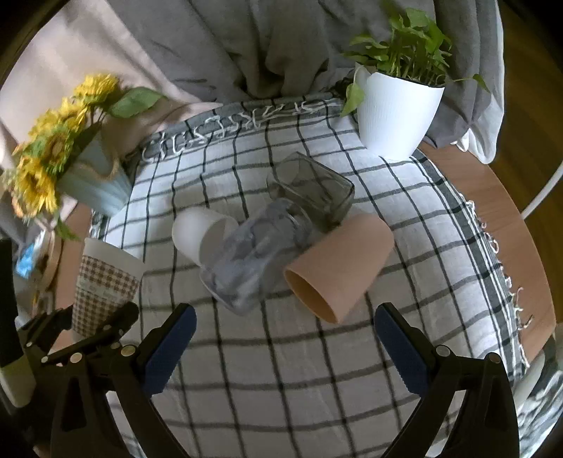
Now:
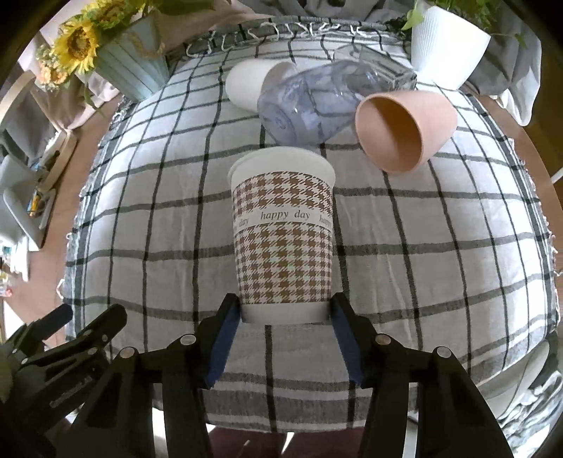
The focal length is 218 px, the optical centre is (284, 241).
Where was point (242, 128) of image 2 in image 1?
[196, 278]
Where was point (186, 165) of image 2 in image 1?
[159, 313]
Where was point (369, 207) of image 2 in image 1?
[301, 352]
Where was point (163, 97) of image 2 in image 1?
[128, 218]
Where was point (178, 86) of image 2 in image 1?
[139, 206]
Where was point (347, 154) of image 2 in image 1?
[284, 303]
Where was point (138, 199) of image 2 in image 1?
[129, 336]
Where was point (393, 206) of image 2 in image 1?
[323, 346]
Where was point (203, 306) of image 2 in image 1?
[195, 420]
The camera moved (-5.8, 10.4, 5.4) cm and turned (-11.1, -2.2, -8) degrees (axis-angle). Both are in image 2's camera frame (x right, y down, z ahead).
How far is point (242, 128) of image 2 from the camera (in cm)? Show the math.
Match in image 1: (196, 278)
Lens distortion: too large to triangulate
Depth ≈ 21.4 cm
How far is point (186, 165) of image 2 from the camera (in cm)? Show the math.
Match in image 1: (159, 313)
Lens distortion: too large to triangulate
Depth ≈ 20.6 cm
